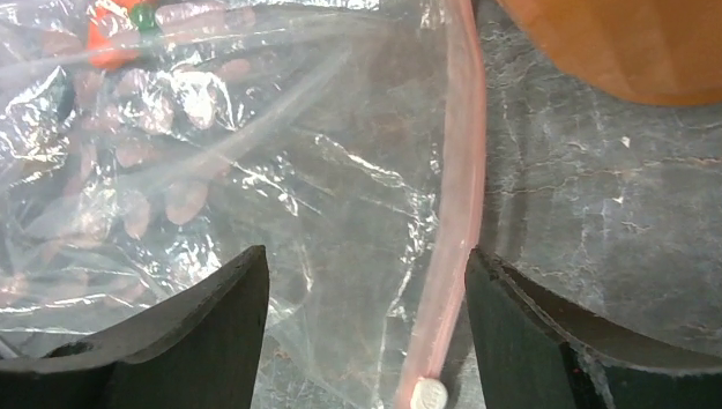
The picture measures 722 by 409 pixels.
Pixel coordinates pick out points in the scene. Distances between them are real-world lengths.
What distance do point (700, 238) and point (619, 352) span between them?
0.420 ft

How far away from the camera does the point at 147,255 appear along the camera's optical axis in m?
0.292

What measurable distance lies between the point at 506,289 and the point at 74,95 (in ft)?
1.086

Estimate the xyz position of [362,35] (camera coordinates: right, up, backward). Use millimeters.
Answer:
(1, 97, -286)

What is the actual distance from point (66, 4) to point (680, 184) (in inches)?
15.67

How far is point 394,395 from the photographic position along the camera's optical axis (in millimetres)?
225

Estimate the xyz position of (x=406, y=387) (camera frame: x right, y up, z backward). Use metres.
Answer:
(0.019, -0.078, -0.214)

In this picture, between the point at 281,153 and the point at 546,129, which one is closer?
the point at 546,129

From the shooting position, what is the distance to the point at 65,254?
0.311 metres

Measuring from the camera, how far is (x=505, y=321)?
0.343ft

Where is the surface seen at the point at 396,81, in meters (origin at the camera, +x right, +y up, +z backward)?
(0.020, 0.067, -0.271)

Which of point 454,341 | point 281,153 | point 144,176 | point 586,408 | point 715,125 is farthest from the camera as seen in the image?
point 144,176

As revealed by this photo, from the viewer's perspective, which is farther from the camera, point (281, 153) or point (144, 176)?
point (144, 176)

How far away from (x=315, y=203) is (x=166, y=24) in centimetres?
16.5

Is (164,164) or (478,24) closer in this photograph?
(478,24)

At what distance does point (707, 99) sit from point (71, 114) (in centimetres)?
35.4

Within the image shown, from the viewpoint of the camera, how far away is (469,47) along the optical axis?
0.251 m

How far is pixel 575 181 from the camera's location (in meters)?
0.203

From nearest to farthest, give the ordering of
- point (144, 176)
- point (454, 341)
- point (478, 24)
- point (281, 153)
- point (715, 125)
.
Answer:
point (715, 125) → point (454, 341) → point (478, 24) → point (281, 153) → point (144, 176)

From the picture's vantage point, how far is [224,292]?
106mm

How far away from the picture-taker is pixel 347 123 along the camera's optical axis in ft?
0.903

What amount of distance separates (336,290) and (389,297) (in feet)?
0.103

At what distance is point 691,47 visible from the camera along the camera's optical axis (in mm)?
140
